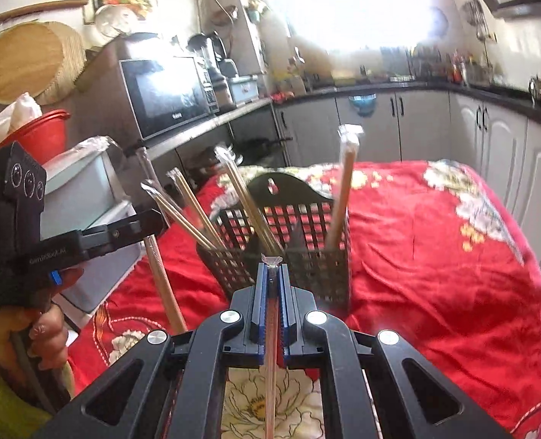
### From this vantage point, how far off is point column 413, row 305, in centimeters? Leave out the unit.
21.7

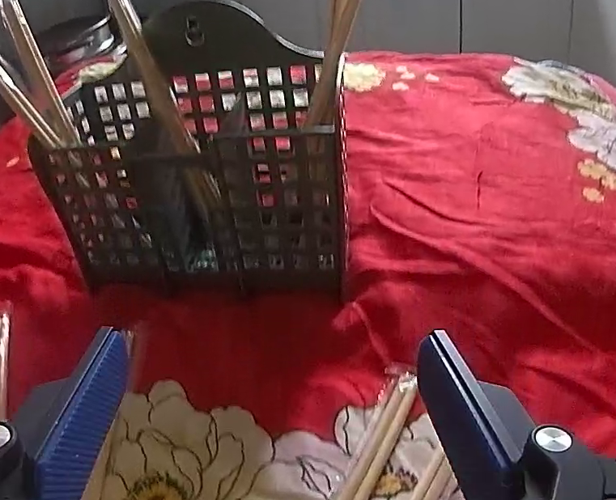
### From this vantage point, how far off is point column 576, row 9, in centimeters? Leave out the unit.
134.4

